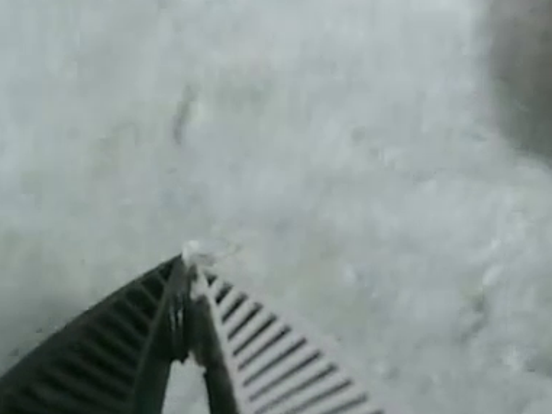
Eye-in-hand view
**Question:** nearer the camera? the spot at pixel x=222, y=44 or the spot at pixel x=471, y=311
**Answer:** The spot at pixel x=471, y=311.

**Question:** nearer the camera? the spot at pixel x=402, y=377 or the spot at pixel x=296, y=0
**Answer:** The spot at pixel x=402, y=377.

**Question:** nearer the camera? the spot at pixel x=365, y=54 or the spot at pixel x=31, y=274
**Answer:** The spot at pixel x=31, y=274.

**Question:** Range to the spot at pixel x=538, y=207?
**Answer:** 9.7 inches.

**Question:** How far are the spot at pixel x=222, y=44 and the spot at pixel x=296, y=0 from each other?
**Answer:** 2.0 inches.

